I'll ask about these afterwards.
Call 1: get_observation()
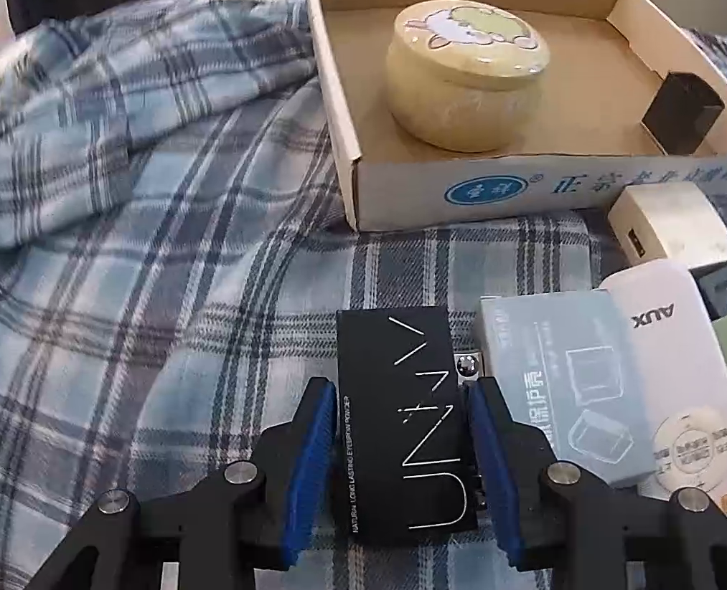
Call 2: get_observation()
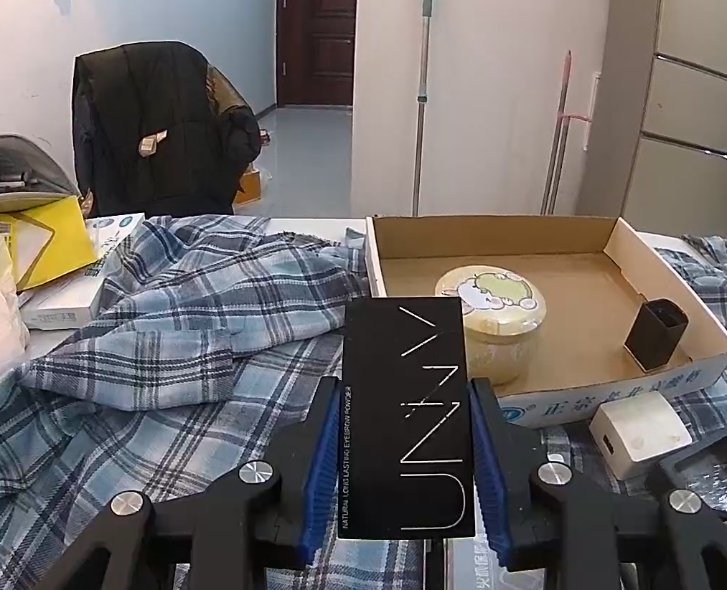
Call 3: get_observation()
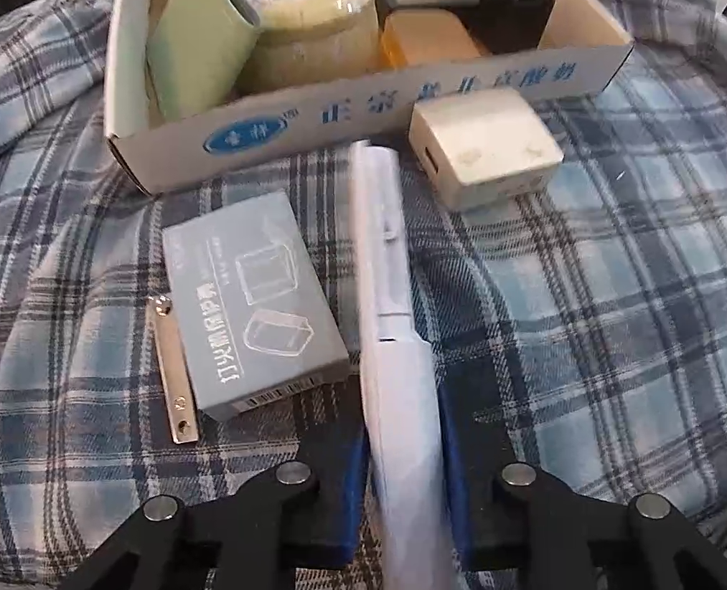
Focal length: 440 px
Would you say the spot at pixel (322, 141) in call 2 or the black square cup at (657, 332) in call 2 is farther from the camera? the spot at pixel (322, 141) in call 2
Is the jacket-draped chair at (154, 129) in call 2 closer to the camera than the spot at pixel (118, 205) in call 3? no
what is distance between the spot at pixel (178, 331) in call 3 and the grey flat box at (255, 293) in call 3 3.3 centimeters
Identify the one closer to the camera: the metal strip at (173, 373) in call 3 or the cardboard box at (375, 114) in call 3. the metal strip
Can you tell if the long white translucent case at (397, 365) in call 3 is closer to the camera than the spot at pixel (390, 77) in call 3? yes
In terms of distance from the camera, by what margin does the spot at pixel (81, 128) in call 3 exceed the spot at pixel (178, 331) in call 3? 4.3 centimeters
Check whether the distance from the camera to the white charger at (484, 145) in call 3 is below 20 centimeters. yes
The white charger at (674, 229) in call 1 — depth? 14.3 centimeters
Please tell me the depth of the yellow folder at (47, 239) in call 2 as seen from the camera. 33.8 centimeters
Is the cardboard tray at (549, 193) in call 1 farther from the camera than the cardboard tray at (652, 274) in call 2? no
